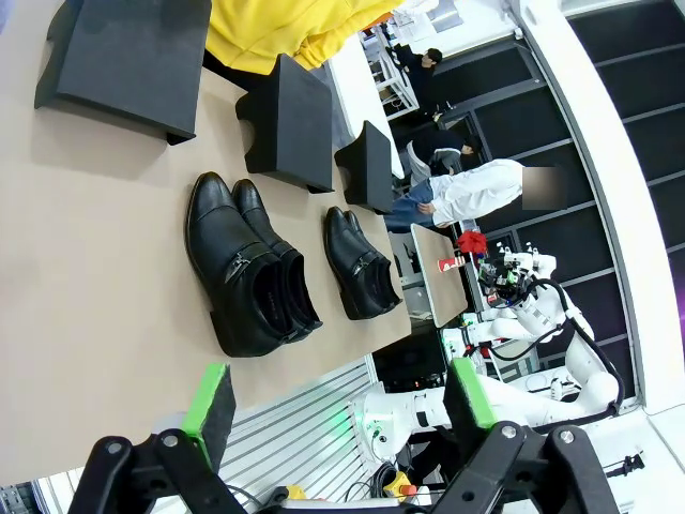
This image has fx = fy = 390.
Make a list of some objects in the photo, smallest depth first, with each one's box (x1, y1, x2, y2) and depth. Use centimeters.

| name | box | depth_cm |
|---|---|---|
| black display stand | [34, 0, 212, 145] | 38.3 |
| black leather shoe | [185, 172, 293, 357] | 47.4 |
| black leather shoe | [233, 179, 322, 343] | 58.8 |
| black display stand | [235, 55, 333, 193] | 69.1 |
| black leather shoe | [323, 207, 386, 320] | 84.8 |
| black leather shoe | [345, 210, 402, 311] | 89.3 |
| black display stand | [335, 121, 393, 214] | 104.1 |
| small wooden table | [411, 224, 468, 328] | 241.7 |
| red and white package | [438, 256, 466, 272] | 250.1 |

